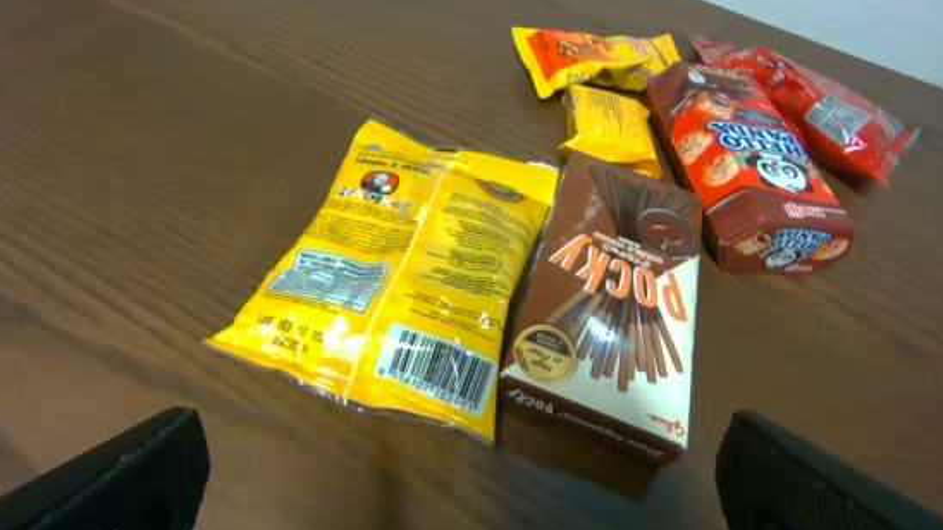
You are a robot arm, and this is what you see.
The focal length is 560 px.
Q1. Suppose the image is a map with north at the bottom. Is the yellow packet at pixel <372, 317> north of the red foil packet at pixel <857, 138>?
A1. Yes.

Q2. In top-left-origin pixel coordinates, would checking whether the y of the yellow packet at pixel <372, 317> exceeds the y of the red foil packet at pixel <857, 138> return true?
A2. Yes.

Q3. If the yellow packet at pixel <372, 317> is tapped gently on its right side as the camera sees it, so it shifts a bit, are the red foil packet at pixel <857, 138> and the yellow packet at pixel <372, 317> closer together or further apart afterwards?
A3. Further apart.

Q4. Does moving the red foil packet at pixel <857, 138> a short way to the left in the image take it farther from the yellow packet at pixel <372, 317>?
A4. No.

